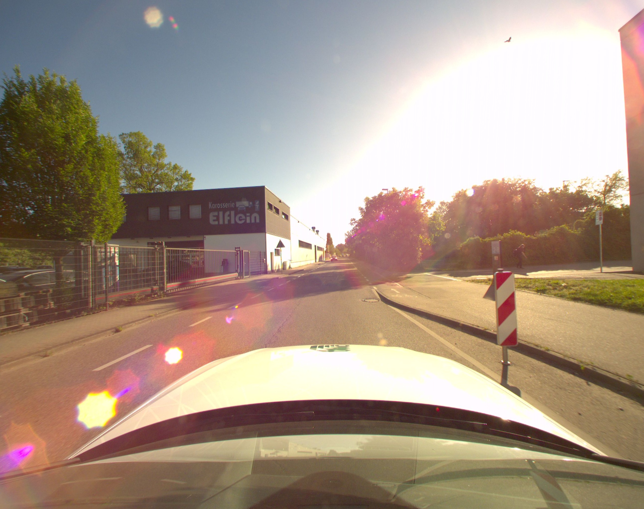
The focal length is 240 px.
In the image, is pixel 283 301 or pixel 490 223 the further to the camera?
pixel 490 223

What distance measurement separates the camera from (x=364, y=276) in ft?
59.9

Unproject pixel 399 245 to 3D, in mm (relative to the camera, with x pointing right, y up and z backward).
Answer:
(6777, 649, -22249)

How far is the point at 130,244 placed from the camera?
829cm

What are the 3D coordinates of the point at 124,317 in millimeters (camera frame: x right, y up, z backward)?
(-5516, -1736, -6570)

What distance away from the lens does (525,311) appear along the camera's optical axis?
5745mm

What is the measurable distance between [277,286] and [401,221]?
1341cm

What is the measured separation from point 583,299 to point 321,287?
29.9 ft

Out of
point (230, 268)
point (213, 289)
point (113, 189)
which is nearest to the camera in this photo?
point (113, 189)

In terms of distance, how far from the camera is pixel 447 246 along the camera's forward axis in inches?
2847

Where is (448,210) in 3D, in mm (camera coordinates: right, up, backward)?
(34136, 11716, -67334)

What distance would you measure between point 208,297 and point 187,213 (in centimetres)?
1681

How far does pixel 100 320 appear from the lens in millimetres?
6357

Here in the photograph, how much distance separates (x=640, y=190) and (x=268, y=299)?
17006 millimetres

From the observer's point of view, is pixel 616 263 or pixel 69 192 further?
pixel 616 263

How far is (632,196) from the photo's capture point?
36.6 feet

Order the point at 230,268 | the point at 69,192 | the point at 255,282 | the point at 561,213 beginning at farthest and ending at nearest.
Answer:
1. the point at 561,213
2. the point at 230,268
3. the point at 255,282
4. the point at 69,192

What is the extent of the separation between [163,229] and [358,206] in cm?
1982

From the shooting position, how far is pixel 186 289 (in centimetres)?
1310

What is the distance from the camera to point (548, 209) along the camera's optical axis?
37.2 meters

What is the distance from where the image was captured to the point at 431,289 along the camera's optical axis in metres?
10.3

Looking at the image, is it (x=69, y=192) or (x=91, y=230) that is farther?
(x=91, y=230)

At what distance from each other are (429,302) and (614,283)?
17.9ft
